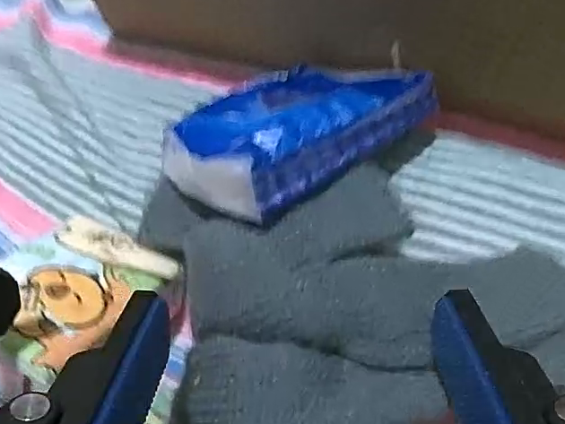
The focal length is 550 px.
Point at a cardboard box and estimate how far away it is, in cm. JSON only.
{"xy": [521, 47], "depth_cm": 14.8}
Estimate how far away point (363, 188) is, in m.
0.144
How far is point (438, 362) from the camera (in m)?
0.105
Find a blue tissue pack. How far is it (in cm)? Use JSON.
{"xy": [276, 140], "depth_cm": 13.5}
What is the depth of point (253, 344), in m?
0.125
